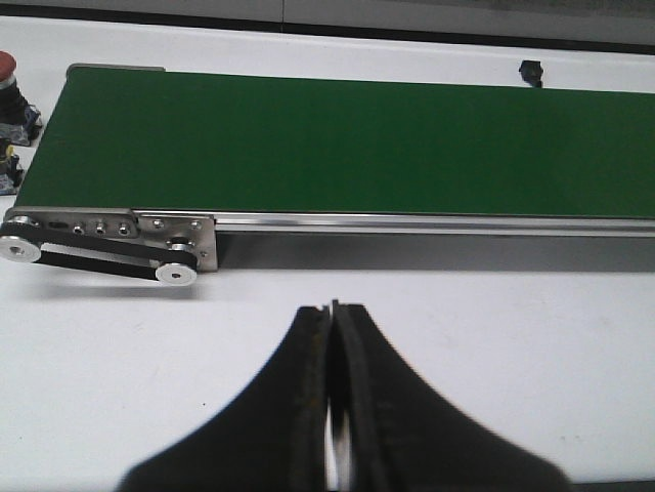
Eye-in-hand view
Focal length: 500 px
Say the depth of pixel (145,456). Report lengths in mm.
Around 308 millimeters
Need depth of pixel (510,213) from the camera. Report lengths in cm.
Around 36.5 centimeters
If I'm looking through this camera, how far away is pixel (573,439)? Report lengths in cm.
Around 34.0 centimeters
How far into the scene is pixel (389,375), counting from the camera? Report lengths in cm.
Around 8.6 centimeters
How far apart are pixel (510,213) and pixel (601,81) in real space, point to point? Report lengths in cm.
Around 34.4 centimeters
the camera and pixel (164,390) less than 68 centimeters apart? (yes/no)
Yes
